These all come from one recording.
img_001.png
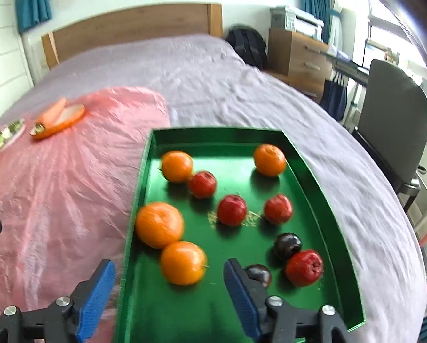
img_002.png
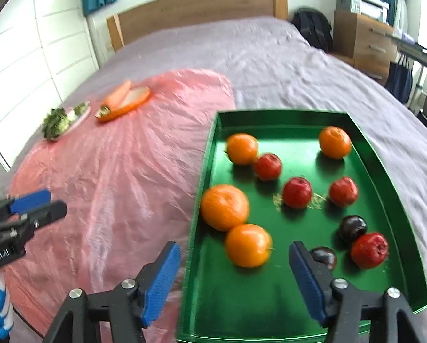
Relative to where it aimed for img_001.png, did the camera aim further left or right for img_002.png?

Left

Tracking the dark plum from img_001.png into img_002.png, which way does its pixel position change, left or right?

Right

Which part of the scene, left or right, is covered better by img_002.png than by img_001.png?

Left

